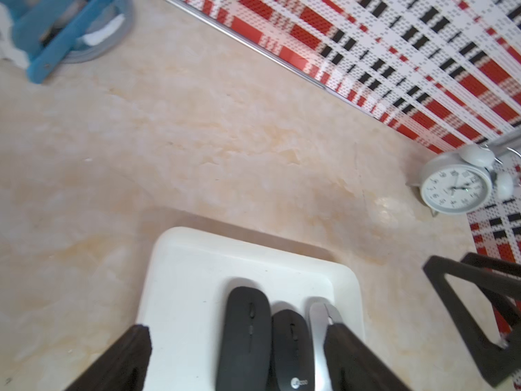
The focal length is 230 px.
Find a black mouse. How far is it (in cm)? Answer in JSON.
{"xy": [246, 330], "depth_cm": 24.6}
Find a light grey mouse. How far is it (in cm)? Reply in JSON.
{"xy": [323, 314], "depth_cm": 29.9}
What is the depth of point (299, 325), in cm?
27.8
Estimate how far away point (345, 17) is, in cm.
44.4
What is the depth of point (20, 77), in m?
0.270
